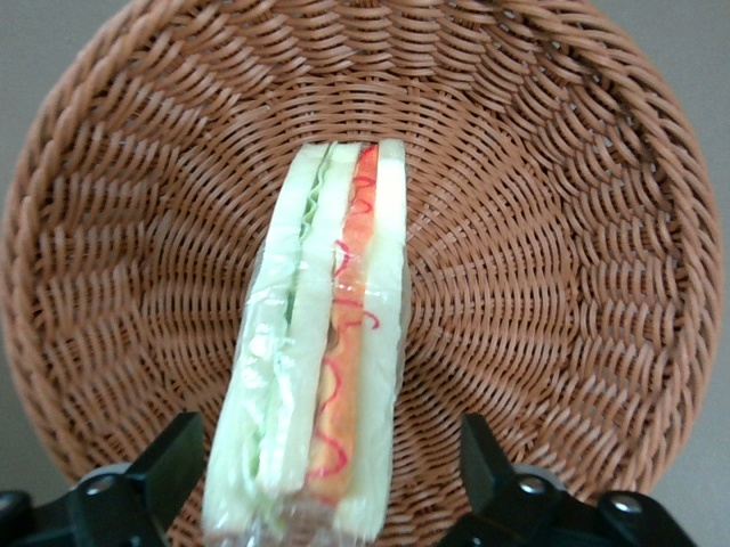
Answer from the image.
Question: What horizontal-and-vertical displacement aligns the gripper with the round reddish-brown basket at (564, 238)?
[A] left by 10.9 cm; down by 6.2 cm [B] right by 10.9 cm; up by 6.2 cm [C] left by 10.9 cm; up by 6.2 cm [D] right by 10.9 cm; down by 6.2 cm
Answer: B

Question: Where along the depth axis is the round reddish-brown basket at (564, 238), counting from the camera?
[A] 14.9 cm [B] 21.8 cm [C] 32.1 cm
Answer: B

